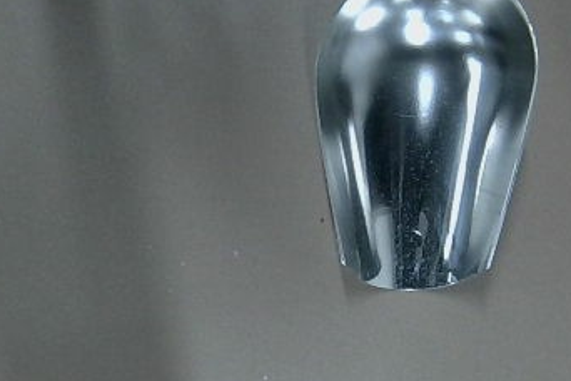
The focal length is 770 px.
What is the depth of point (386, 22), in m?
0.34
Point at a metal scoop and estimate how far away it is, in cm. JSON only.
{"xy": [424, 69], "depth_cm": 34.3}
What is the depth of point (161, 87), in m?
0.38
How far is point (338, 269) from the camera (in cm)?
38.0
